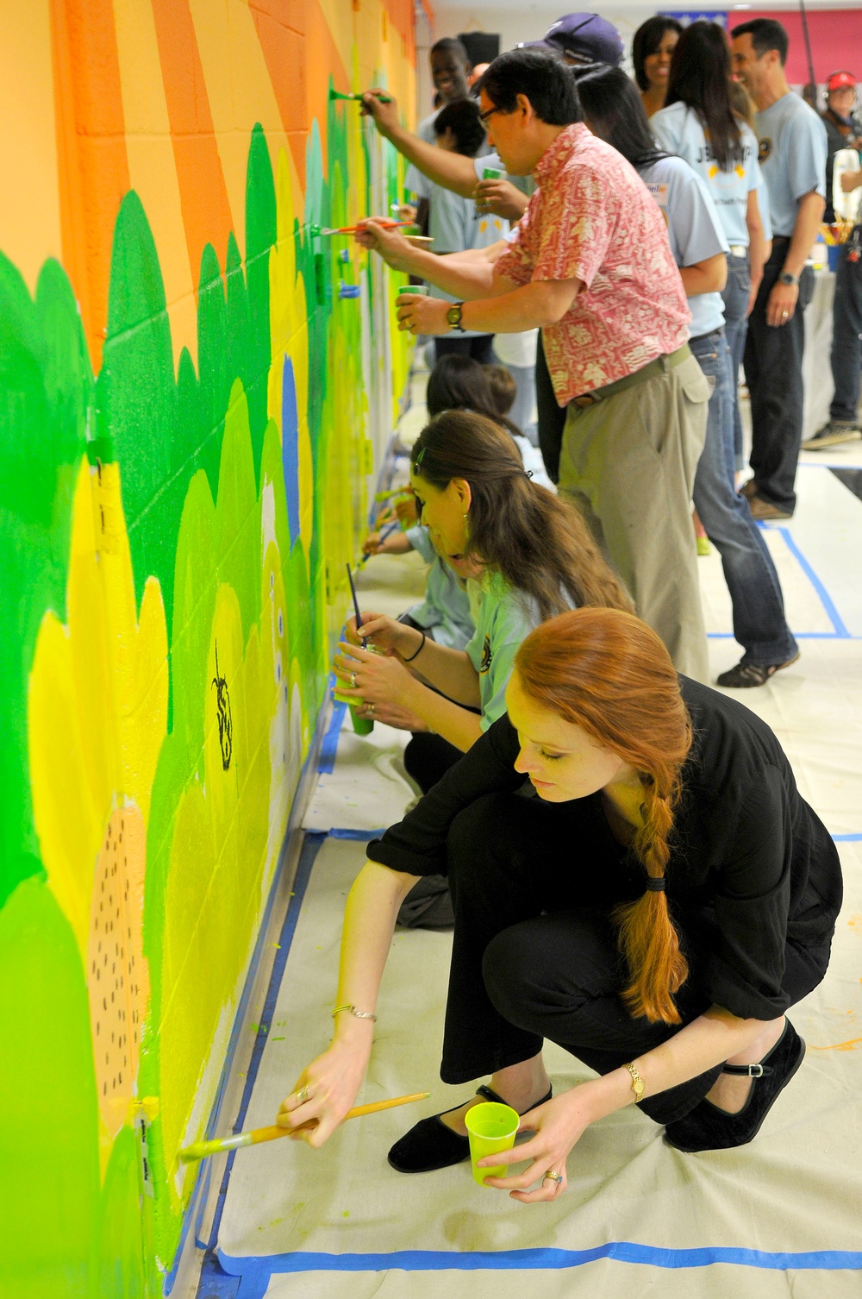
**Question:** Estimate the actual length of the green plastic cup located at (490, 1135).
**Answer:** 0.09 m.

**Question:** how far the green plastic cup located at (490, 1135) from the black flat shoe located at (439, 1141)
**Answer:** 0.23 m.

**Question:** From where this photo was taken, how far away is the green plastic cup located at (490, 1135)?
**Answer:** 1.88 m.

